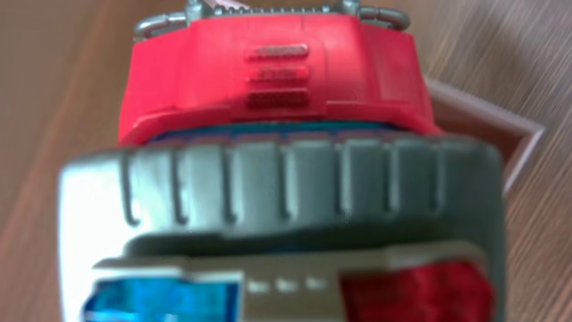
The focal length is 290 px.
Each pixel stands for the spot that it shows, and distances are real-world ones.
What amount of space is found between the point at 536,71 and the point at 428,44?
0.242ft

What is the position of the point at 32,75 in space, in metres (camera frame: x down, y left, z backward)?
(-0.099, 0.291, -0.329)

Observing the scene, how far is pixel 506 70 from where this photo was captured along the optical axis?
8.10 inches

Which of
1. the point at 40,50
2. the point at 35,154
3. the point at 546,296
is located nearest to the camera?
the point at 546,296

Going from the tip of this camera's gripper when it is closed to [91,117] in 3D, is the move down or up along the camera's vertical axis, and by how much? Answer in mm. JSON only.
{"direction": "up", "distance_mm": 85}

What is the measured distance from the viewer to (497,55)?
0.208 meters

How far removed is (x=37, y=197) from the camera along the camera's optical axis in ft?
1.166

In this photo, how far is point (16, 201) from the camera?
0.367 meters

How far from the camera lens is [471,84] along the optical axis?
0.212 meters

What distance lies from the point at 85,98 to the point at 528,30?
0.434m

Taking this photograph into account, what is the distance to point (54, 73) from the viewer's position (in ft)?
1.138

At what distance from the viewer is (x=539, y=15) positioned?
7.95 inches

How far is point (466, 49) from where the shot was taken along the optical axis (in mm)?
215

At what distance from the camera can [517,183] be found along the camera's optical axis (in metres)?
0.198

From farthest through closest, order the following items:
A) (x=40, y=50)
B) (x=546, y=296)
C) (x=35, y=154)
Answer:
(x=35, y=154) → (x=40, y=50) → (x=546, y=296)

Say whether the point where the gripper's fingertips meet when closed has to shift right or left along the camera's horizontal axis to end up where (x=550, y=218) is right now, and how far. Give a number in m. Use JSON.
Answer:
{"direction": "right", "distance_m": 0.177}

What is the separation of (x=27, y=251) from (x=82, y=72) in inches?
9.10

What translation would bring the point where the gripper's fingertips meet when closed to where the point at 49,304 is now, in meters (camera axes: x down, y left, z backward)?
(0.132, 0.274, -0.239)

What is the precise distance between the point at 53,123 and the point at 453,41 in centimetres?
44.3

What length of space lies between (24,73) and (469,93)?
44.6 cm

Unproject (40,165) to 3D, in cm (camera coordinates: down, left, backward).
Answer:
(0.4, 30.7, -35.9)

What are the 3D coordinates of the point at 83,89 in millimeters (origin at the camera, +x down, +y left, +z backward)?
(-86, 243, -345)

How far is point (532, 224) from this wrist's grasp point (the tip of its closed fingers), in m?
0.194

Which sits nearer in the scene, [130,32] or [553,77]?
[553,77]

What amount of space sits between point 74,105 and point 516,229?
0.455m

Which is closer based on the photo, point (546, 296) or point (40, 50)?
point (546, 296)

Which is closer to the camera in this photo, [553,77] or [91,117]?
[553,77]
